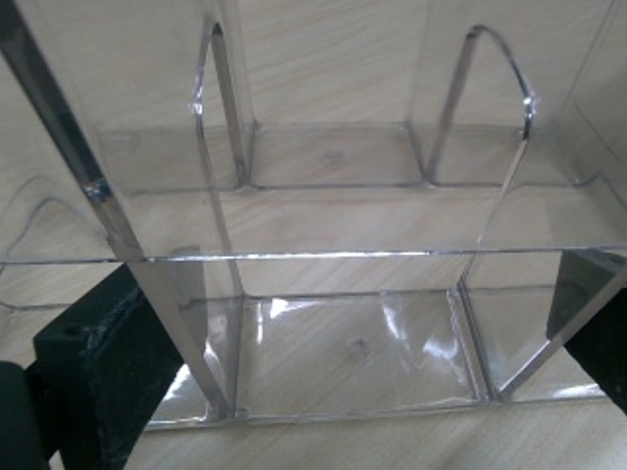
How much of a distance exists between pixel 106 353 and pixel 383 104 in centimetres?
21.2

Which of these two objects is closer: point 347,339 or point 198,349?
point 198,349

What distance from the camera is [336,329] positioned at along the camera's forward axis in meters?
0.144

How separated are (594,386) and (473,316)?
4.2 centimetres

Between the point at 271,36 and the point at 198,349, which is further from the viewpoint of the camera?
the point at 271,36

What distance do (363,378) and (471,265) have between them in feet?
0.206

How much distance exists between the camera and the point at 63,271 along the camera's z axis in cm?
16.5

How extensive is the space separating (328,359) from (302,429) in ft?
0.072

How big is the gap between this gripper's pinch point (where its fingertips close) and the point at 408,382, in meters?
0.042

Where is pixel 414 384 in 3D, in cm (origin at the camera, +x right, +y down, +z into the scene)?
(3.1, 4.6, 12.8)

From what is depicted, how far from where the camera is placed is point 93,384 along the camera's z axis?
59 mm

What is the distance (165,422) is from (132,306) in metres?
0.062

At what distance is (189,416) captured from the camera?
0.119 meters

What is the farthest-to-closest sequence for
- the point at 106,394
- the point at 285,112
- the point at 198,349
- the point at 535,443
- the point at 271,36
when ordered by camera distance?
the point at 271,36 > the point at 285,112 > the point at 535,443 > the point at 198,349 > the point at 106,394

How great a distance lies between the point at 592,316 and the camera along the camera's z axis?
0.077m

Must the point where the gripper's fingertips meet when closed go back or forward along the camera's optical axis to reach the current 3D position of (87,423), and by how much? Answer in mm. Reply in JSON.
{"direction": "back", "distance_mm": 52}

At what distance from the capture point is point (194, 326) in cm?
8.5

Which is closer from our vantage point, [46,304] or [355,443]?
[355,443]

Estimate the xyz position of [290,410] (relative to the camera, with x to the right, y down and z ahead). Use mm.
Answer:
(-7, 53, 128)

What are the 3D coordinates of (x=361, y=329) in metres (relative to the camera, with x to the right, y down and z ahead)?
(0.017, 0.032, 0.144)

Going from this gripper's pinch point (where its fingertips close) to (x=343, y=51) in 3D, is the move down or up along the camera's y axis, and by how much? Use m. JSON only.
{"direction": "up", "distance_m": 0.131}

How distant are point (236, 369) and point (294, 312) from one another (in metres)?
0.032

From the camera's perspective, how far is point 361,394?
131 mm

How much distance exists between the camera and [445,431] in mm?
125

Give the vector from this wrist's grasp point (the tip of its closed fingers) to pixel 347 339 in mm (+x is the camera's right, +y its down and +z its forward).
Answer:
(-5, 27, 29)

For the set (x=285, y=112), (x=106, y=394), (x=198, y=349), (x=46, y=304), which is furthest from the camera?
(x=285, y=112)

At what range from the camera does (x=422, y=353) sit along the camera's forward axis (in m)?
0.136
